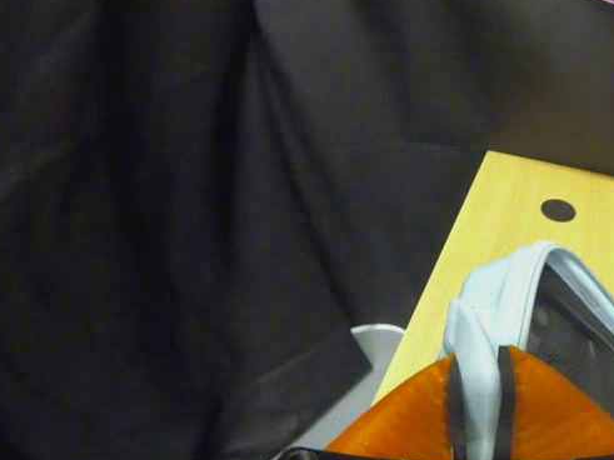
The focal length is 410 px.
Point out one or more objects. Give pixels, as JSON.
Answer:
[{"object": "lid handle", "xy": [472, 383]}]

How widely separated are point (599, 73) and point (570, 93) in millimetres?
59

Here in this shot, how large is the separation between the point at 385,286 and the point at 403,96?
57.1cm

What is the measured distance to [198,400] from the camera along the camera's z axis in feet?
2.487

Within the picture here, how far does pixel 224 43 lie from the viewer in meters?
0.555

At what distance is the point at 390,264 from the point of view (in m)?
0.937

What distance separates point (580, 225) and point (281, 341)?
69.2cm

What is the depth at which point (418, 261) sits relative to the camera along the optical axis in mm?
898

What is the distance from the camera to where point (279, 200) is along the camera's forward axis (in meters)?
0.781

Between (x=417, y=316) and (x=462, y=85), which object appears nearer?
(x=417, y=316)

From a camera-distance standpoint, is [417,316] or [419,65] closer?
[417,316]

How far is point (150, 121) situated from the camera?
0.535 metres

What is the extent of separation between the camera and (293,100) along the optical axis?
670mm

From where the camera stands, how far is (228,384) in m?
0.827

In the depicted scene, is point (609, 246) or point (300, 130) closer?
point (609, 246)

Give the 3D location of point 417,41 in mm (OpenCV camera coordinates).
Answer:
(143, -321, 526)

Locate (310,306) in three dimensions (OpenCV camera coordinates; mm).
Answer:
(0, 197, 915)

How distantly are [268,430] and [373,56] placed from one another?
94.1 cm
